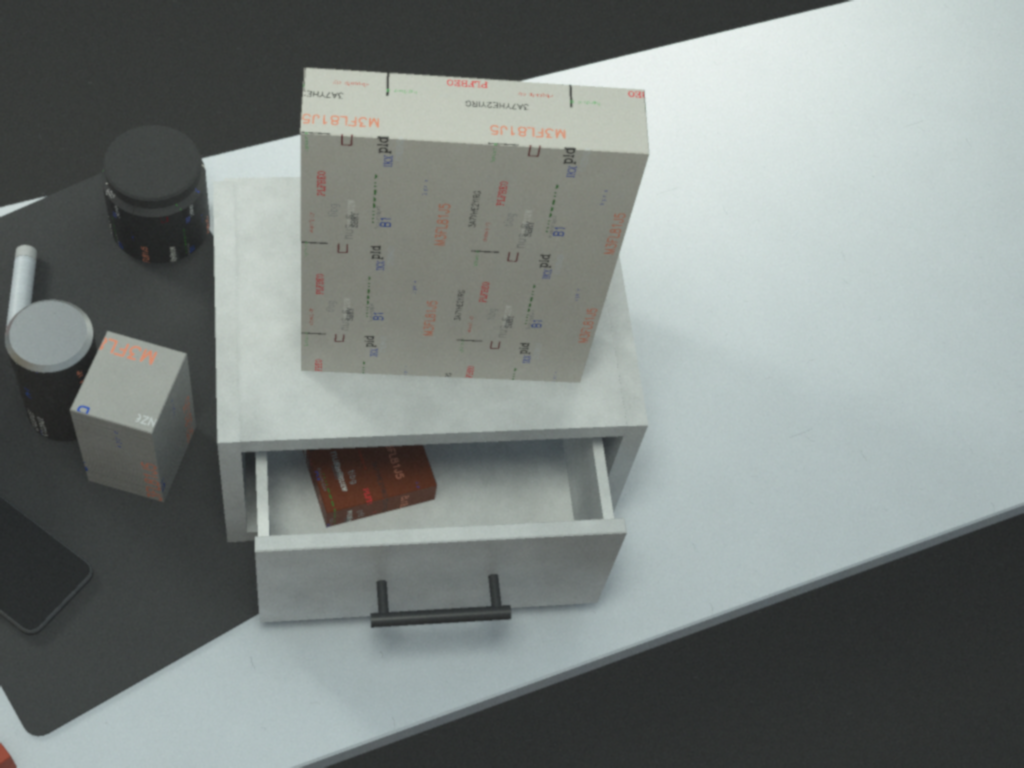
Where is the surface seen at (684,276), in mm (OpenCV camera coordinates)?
(160, -100, 1453)

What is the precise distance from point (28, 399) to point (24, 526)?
3.98 inches

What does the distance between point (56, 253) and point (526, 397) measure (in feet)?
1.589

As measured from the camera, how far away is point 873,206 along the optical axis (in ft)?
4.987

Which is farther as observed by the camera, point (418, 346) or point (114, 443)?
point (114, 443)

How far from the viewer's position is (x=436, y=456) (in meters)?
1.305

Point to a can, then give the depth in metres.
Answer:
(50, 363), 1.191 metres

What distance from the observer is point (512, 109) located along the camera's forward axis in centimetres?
94.4

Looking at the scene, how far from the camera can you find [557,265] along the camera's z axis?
104.1 centimetres

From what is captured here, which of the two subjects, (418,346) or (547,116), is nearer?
(547,116)

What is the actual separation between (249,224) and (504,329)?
24.1 cm

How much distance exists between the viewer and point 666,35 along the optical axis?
2.585 m

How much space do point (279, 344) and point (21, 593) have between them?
28.8 cm

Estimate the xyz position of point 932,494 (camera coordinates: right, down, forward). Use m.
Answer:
(0.367, 0.097, 1.366)

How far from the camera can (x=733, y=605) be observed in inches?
50.84

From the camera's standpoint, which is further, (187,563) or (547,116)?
(187,563)

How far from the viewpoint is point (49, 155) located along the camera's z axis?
7.620 ft

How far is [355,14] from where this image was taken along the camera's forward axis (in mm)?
2530
